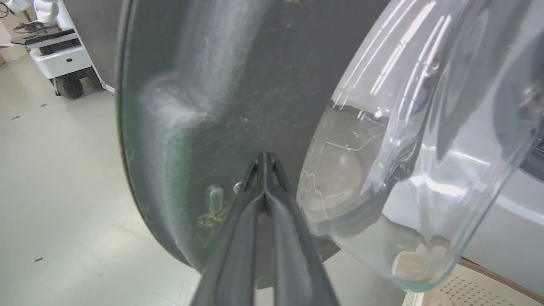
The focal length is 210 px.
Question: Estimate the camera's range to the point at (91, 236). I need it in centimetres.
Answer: 66.5 cm

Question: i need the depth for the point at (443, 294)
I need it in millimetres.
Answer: 423 mm

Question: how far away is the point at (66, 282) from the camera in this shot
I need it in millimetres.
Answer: 552 mm

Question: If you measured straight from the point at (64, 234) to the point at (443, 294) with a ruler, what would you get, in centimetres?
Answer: 109.9 cm

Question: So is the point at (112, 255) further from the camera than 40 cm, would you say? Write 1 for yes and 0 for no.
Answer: 1

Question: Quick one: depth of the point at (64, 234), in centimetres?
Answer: 67.0 cm

